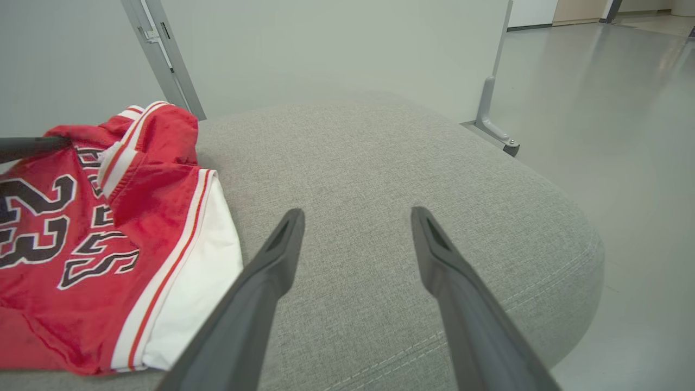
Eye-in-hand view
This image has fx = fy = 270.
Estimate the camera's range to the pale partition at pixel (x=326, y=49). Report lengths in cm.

I'd estimate 71.4 cm.

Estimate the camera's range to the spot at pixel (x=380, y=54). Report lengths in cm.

I'd estimate 77.9 cm.

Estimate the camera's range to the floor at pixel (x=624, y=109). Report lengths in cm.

I'd estimate 156.2 cm.

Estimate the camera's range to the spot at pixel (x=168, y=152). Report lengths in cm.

I'd estimate 25.3 cm.

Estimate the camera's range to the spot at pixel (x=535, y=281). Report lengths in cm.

I'd estimate 21.5 cm.

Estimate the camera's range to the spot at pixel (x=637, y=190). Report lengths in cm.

I'd estimate 102.9 cm.

